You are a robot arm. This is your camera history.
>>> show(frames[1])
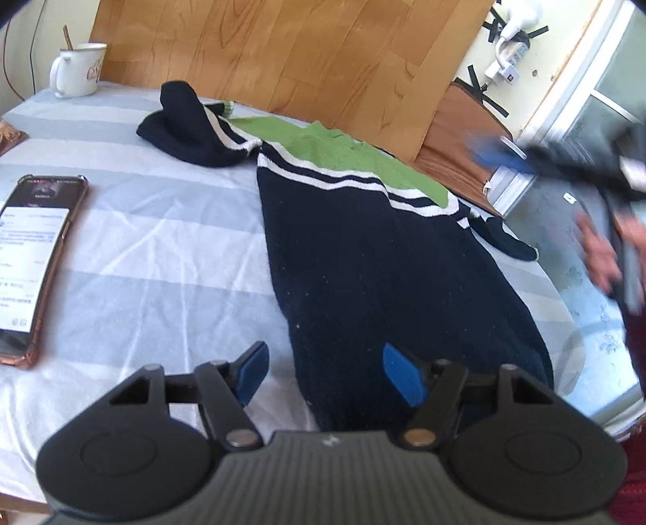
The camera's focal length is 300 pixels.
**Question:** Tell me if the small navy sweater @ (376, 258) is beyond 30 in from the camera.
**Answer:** No.

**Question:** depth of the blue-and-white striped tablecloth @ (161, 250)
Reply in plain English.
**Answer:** Close to 7.4 in.

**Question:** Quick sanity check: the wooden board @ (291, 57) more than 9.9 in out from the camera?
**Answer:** Yes.

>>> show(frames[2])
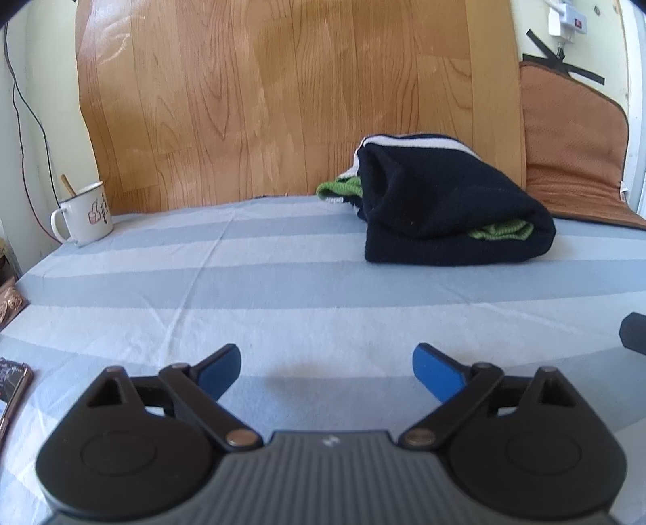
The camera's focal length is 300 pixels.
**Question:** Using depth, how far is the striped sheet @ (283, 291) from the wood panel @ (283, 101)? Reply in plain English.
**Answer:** Roughly 12.4 in in a straight line.

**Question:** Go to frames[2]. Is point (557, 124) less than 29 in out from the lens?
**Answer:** Yes.

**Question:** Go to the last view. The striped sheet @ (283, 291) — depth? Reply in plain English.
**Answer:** It's roughly 9.2 in from the lens.

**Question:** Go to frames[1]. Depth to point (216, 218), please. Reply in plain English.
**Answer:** Point (216, 218) sits about 9.2 in away.

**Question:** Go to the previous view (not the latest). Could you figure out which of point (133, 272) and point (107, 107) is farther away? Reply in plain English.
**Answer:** My answer is point (107, 107).

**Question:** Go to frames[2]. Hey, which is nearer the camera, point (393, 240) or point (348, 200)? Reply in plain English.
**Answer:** Pretty sure it's point (393, 240).

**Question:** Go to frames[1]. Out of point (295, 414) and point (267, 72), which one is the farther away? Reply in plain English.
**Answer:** Point (267, 72) is farther.

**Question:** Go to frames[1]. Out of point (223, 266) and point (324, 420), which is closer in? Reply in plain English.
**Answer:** Looks like point (324, 420).

